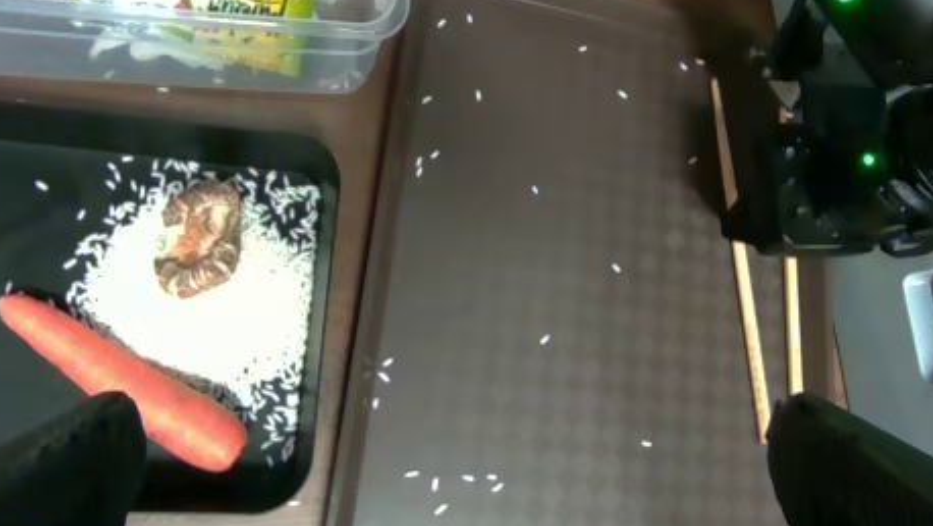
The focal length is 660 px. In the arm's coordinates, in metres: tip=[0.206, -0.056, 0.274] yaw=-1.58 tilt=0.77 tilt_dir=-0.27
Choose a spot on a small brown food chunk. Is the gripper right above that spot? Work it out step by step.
Small brown food chunk: pixel (196, 261)
Where the gripper would land: (333, 394)
Error right in the image ~ -0.074 m
Error up in the image ~ 0.065 m
Image right, in the arm's axes = (cos(yaw), sin(yaw)) = (cos(-1.58), sin(-1.58)) = (-0.009, -1.000)
Image up, in the arm's axes = (-sin(yaw), cos(yaw)) = (1.000, -0.009)
Move = error right * image right + error up * image up = -0.074 * (-0.009, -1.000) + 0.065 * (1.000, -0.009) = (0.066, 0.073) m
Target = tip + move = (0.206, -0.056) + (0.066, 0.073) = (0.272, 0.017) m
Distance to move = sqrt(0.066**2 + 0.073**2) = 0.098 m
Lined up (within 0.02 m)? 0.098 >= 0.02, so no
